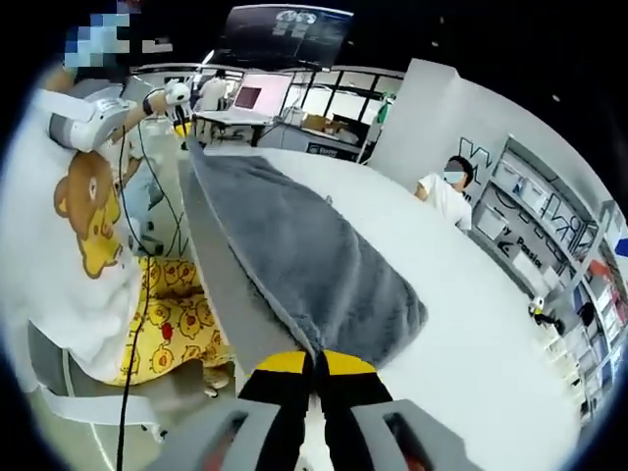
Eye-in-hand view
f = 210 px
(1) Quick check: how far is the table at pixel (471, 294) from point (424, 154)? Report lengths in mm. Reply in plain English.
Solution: The segment joining the table at pixel (471, 294) and point (424, 154) has a length of 3023 mm.
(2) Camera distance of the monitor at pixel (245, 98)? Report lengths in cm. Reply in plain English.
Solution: In camera coordinates, the monitor at pixel (245, 98) has a depth of 77.4 cm.
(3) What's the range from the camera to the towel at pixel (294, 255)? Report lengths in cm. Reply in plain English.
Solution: The towel at pixel (294, 255) appears at a camera distance of 29.9 cm.
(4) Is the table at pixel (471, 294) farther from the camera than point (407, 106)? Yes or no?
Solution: No
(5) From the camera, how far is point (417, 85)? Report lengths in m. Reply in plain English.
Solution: Point (417, 85) appears at a camera distance of 2.218 m.
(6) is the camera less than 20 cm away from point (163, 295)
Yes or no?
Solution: No
